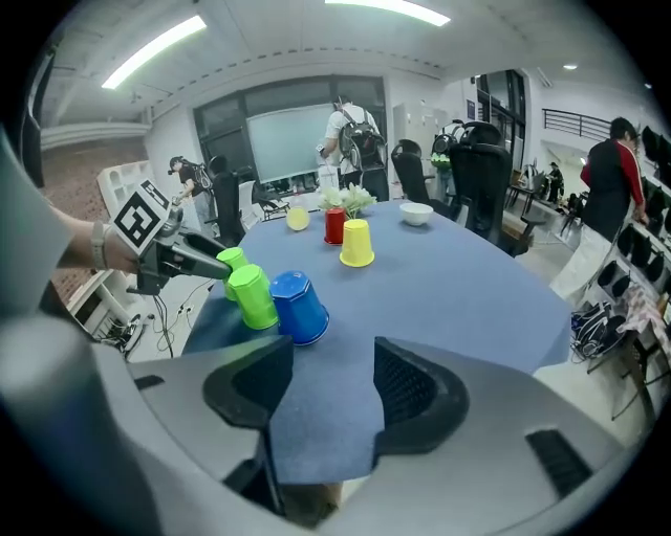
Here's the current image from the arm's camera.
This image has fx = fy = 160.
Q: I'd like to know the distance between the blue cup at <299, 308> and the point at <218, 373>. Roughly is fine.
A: Straight line: 13 centimeters.
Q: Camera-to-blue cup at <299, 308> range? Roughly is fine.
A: I'd say 17 centimeters.
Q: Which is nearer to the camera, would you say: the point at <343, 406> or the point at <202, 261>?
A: The nearer one is the point at <343, 406>.
